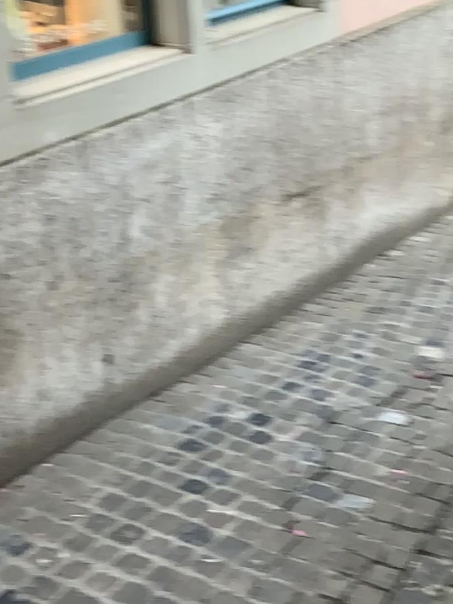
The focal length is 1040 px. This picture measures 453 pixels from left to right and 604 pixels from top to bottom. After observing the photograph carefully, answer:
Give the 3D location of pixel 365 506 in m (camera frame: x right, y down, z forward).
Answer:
(0.42, 0.62, 3.15)

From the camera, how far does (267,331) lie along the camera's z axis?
4.36m

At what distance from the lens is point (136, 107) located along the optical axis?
135 inches

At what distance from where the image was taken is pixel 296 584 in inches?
108

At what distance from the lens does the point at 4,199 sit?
2963 millimetres

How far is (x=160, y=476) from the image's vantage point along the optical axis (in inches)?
129

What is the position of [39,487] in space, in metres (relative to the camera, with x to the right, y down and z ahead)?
(-0.58, 0.57, 3.19)

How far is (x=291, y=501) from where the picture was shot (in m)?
3.17

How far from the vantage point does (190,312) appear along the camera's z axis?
3843 millimetres

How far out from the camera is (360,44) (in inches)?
185

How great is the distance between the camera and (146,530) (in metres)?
2.98

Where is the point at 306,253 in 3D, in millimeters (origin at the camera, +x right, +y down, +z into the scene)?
(349, -212, 4531)
